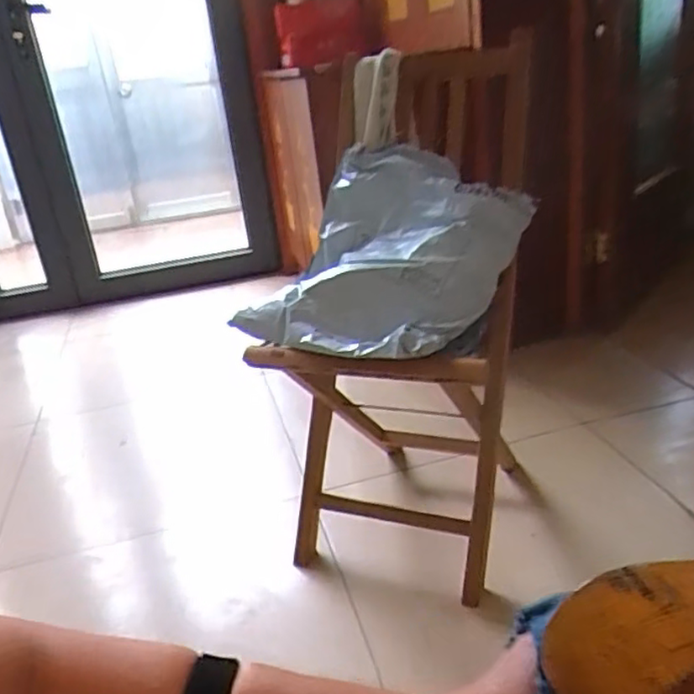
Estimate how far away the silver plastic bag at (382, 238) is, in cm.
103.9
